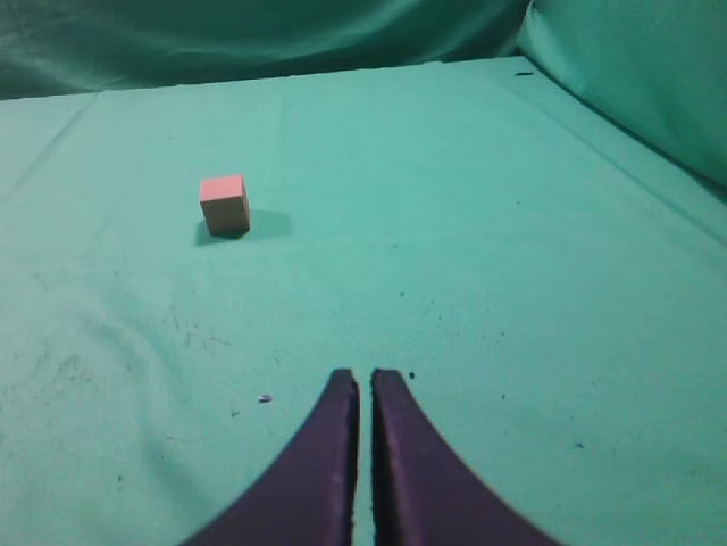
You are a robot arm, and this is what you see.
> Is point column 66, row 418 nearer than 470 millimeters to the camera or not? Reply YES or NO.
YES.
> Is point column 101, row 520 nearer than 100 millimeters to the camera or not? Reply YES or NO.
NO.
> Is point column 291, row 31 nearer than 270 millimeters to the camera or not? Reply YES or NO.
NO.
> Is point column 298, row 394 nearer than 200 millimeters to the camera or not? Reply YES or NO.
NO.
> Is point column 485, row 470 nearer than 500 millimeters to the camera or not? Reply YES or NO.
YES.
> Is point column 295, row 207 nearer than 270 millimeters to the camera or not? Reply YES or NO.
NO.
